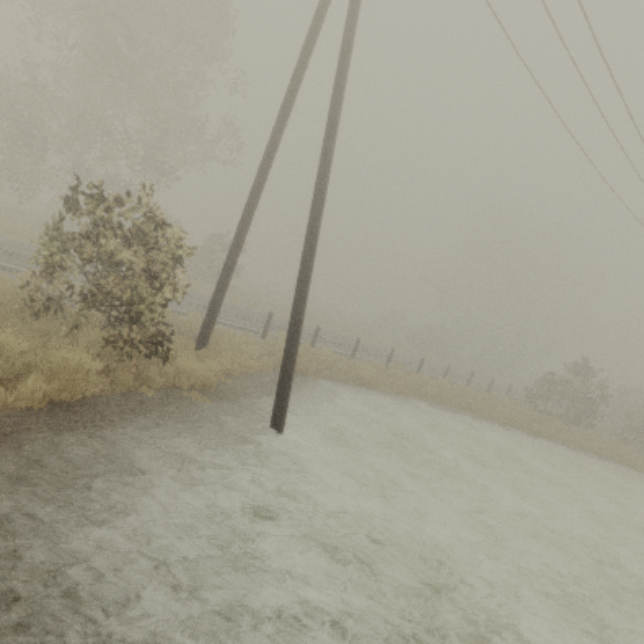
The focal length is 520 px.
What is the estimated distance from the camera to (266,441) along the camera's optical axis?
8.86 metres

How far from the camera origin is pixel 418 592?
5.81 m

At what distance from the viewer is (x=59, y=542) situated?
163 inches

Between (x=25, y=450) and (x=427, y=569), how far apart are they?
5094 mm

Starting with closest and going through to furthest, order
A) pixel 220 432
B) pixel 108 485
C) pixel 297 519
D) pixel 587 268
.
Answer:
pixel 108 485 → pixel 297 519 → pixel 220 432 → pixel 587 268

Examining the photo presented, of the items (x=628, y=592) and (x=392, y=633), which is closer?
(x=392, y=633)

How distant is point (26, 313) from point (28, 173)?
22.8 metres

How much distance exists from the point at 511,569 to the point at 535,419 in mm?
17917

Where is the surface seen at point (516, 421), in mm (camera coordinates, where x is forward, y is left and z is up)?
(22753, -8325, -4445)

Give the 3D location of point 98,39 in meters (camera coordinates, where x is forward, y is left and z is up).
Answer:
(26.25, 10.72, 13.17)

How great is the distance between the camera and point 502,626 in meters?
5.81

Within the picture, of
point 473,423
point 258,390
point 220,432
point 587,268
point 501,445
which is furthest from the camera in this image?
point 587,268

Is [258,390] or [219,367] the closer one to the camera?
[219,367]

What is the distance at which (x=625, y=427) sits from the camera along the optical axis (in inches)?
1175

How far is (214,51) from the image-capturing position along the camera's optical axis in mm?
31302

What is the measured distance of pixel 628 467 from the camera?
79.1 feet

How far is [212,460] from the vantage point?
713 centimetres

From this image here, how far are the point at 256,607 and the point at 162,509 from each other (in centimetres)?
159

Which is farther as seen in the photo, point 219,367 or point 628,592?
point 219,367

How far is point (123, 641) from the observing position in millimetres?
3367

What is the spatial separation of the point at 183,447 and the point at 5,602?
3899mm

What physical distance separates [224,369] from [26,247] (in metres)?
10.8

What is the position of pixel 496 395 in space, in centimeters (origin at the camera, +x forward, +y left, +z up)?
(2799, -916, -408)
